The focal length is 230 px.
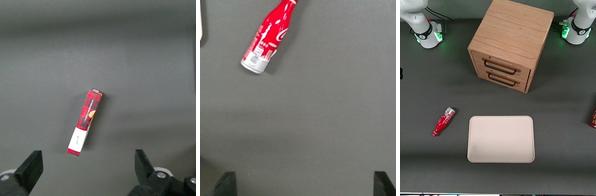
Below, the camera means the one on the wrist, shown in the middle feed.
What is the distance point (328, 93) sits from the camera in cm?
54.5

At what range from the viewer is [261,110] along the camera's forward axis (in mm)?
567

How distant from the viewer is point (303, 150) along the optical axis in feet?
1.911

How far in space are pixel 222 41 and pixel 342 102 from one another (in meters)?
0.308

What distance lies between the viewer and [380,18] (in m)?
0.497

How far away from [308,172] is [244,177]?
6.45 inches

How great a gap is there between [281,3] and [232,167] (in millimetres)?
415

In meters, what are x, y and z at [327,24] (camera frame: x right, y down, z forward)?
(0.065, -0.163, 0.510)

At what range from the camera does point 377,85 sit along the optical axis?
532 mm

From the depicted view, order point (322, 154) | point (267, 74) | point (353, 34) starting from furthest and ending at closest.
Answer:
1. point (322, 154)
2. point (267, 74)
3. point (353, 34)

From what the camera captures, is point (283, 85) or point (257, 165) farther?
point (257, 165)

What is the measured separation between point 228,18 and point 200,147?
32.3 centimetres

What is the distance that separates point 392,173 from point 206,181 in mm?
480

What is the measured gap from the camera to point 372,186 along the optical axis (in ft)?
1.945

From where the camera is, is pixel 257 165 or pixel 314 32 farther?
pixel 257 165

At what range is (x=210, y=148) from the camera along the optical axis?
1.966ft

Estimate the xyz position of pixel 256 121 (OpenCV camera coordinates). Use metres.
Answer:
(-0.099, 0.058, 0.574)

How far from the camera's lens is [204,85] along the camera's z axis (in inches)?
22.15

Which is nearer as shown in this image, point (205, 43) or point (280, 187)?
point (205, 43)

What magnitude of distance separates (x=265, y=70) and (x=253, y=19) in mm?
114

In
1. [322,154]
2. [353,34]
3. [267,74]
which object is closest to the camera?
[353,34]

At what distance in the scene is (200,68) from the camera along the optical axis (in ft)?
1.818

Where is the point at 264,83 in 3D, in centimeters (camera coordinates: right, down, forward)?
(-7.7, -3.5, 55.1)
